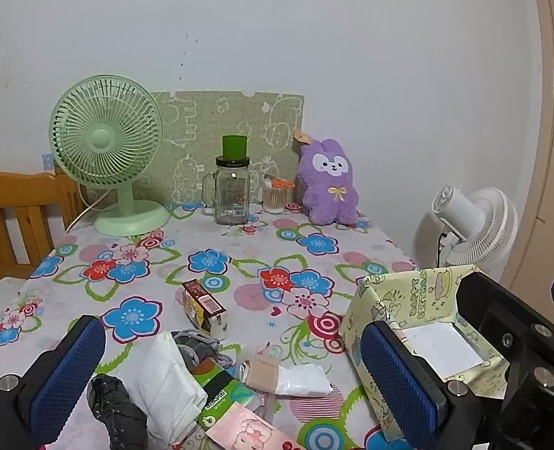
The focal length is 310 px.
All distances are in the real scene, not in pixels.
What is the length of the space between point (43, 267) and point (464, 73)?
3.976ft

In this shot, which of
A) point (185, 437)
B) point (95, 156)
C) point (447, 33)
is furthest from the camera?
point (447, 33)

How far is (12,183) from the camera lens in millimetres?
577

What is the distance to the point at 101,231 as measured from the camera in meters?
0.565

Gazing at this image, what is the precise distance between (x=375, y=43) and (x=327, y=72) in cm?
17.3

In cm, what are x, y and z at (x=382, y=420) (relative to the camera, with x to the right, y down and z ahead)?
(10.6, 18.1, 23.5)

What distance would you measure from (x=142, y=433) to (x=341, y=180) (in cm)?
62.1

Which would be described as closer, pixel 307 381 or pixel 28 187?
pixel 307 381

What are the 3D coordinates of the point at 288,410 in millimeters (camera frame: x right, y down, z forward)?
(17, 181, 262)

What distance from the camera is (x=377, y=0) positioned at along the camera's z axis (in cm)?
63.3

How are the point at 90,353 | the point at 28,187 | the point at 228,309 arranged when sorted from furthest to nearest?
the point at 28,187, the point at 228,309, the point at 90,353

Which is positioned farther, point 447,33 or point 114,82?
point 447,33

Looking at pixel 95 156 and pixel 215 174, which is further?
pixel 215 174

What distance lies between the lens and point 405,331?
0.359 metres

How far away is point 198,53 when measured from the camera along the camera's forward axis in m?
0.615

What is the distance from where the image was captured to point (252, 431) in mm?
207

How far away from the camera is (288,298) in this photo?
1.417ft

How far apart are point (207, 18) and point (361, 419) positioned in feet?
2.575

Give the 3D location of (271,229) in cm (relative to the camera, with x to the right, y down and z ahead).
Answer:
(-1.2, 1.0, 64.2)

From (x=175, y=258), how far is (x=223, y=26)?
1.756 ft

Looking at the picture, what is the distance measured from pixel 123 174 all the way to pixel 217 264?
23.6 centimetres

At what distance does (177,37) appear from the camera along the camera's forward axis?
587 mm

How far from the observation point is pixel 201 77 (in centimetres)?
64.1
